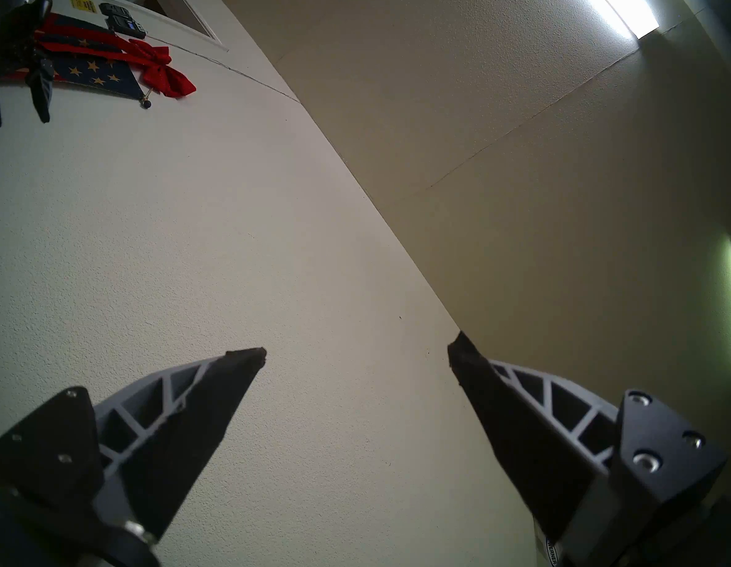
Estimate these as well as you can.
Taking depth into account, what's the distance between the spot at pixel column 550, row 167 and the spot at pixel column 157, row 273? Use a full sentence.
The segment joining the spot at pixel column 550, row 167 and the spot at pixel column 157, row 273 has a length of 1.87 meters.
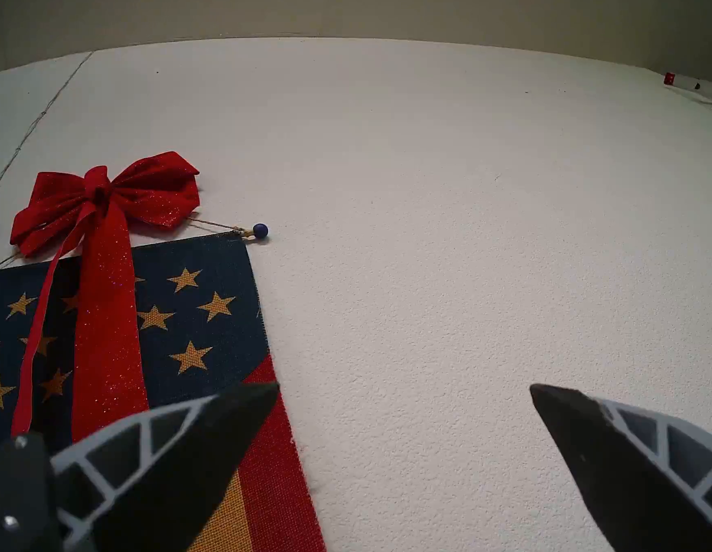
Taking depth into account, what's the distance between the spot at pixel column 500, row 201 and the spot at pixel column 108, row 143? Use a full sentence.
The segment joining the spot at pixel column 500, row 201 and the spot at pixel column 108, row 143 has a length of 0.71 meters.
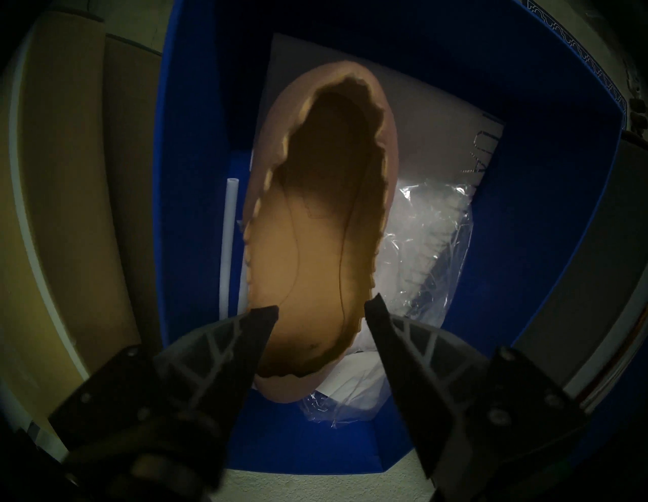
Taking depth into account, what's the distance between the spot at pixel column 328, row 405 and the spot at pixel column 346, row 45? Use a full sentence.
The segment joining the spot at pixel column 328, row 405 and the spot at pixel column 346, row 45 has a length of 0.28 meters.
